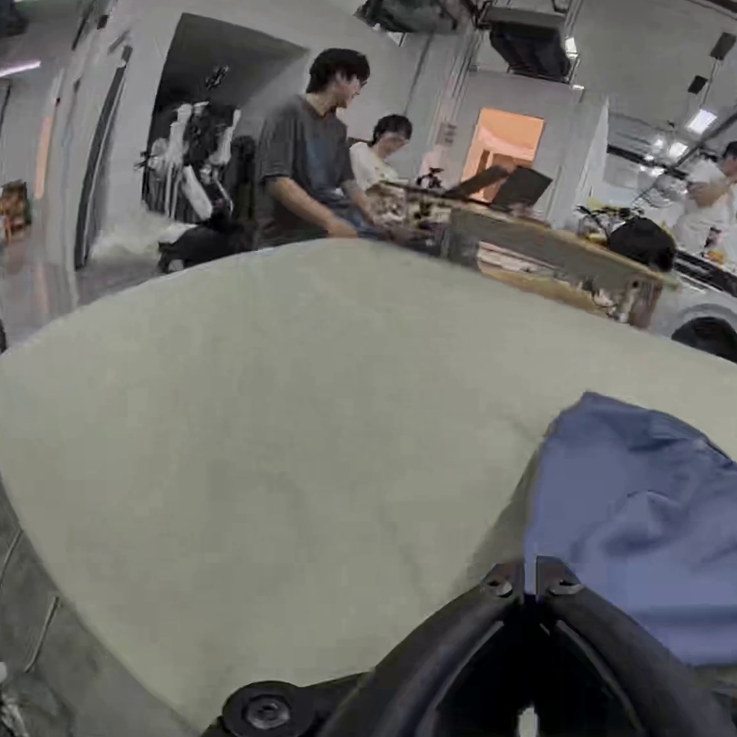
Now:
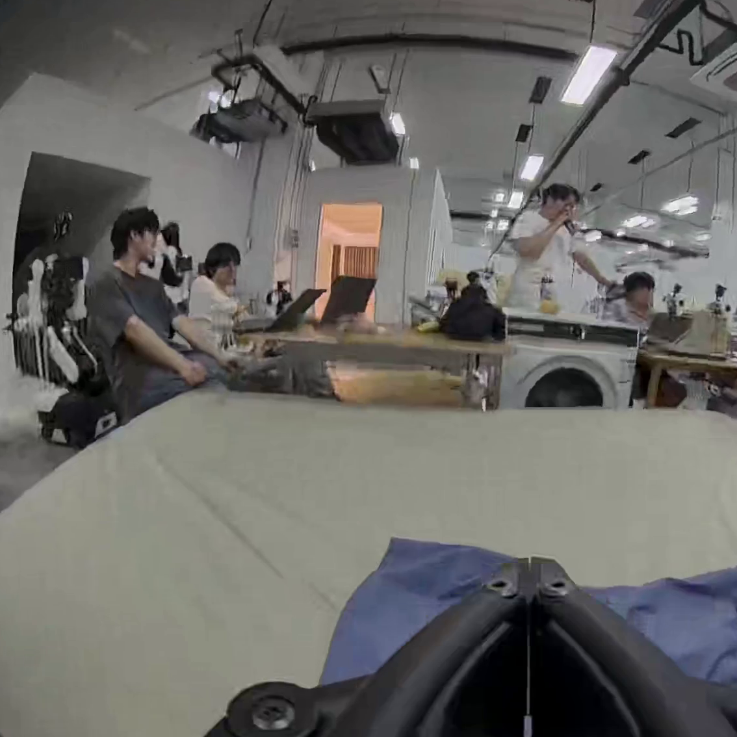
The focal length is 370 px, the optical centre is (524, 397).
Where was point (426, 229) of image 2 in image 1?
[583, 155]
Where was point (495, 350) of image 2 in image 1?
[661, 277]
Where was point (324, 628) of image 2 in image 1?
[513, 446]
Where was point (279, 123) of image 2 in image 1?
[449, 20]
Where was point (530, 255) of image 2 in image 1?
[699, 201]
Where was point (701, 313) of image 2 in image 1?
out of view
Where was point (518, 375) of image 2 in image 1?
[672, 310]
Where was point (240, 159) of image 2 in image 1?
[404, 48]
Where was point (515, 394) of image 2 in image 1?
[665, 326]
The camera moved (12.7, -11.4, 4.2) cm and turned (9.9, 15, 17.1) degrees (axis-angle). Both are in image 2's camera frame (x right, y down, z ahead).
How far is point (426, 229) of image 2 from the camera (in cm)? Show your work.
Match in image 1: (583, 155)
Lens distortion: too large to triangulate
Depth by eye ~ 569.9 cm
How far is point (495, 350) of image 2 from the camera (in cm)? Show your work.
Match in image 1: (661, 277)
Lens distortion: too large to triangulate
Depth by eye ~ 126.4 cm
